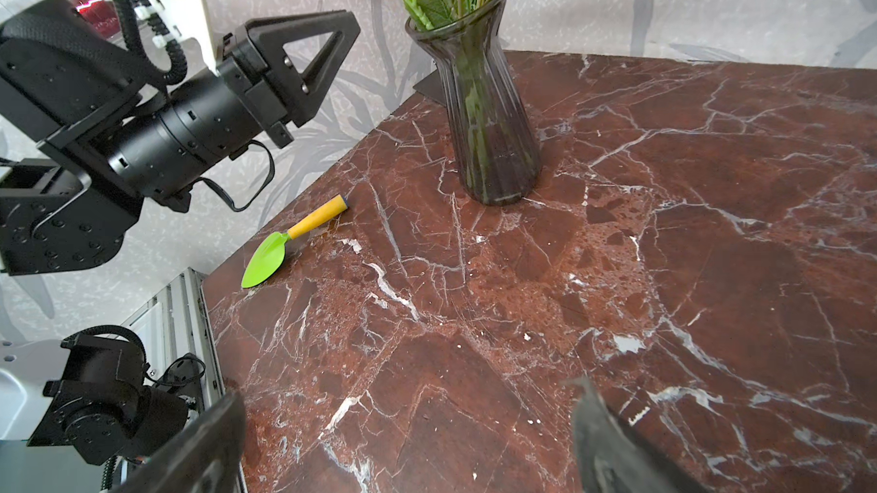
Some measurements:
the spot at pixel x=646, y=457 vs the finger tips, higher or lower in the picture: lower
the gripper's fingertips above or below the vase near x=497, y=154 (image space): below
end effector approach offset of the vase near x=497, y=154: 11.9 inches
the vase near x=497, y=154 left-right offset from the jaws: right by 3.9 inches
